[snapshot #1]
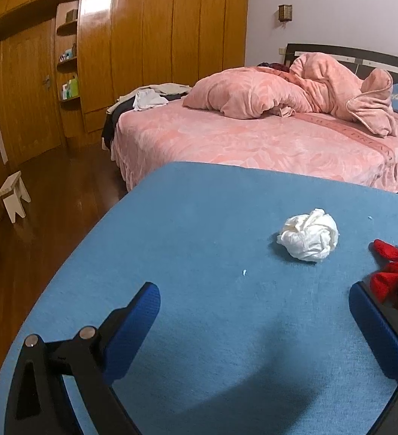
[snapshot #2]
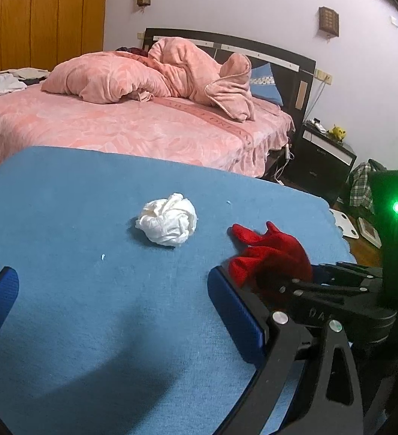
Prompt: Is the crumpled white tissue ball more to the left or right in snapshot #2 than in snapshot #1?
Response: Left

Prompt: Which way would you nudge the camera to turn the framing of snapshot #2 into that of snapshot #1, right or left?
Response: Left

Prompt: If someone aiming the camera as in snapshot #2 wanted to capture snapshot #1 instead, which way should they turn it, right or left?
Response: Left

